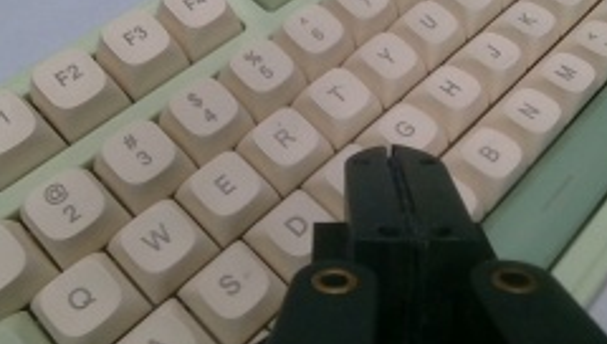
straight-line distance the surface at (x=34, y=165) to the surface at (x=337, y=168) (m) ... 0.07
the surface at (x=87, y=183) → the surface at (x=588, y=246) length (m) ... 0.12
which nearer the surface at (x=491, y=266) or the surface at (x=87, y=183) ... surface at (x=491, y=266)
